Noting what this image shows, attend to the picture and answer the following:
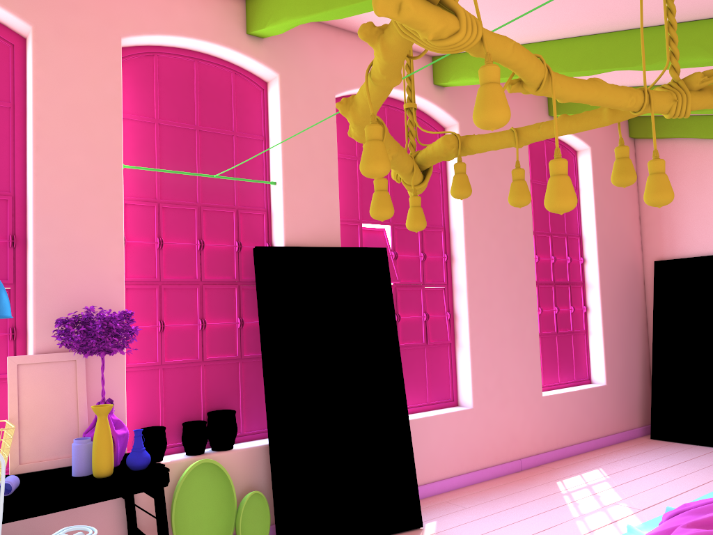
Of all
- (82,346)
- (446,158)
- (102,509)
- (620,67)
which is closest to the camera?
(446,158)

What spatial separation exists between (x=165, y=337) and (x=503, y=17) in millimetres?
3366

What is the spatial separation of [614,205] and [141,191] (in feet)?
19.2

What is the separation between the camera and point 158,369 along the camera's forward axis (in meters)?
4.40

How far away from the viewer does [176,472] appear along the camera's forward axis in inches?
165

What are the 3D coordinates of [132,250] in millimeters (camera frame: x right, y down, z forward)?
(-1578, -171, 4353)

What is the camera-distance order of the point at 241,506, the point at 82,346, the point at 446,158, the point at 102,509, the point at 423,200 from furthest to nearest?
the point at 423,200 > the point at 241,506 > the point at 102,509 > the point at 82,346 > the point at 446,158

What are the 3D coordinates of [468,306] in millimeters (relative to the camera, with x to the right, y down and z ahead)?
(1096, 309, 6054)

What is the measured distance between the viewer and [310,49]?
5.14m

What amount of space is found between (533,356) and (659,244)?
8.91 feet

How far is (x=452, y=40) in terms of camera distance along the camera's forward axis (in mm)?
1630

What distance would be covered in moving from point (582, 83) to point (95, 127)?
317cm

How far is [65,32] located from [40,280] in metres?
1.61

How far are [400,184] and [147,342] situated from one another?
2.80m

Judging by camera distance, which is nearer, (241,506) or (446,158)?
(446,158)

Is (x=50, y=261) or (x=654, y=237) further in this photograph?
(x=654, y=237)

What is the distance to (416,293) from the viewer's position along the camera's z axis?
5942 mm

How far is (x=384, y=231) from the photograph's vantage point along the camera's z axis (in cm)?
585

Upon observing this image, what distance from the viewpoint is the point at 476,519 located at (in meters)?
4.88

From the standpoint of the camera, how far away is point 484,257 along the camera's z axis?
6.24 meters

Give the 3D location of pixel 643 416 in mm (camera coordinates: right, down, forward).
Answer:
(3639, 1793, 7823)

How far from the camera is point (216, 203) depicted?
477cm

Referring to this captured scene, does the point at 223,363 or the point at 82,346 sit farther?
the point at 223,363
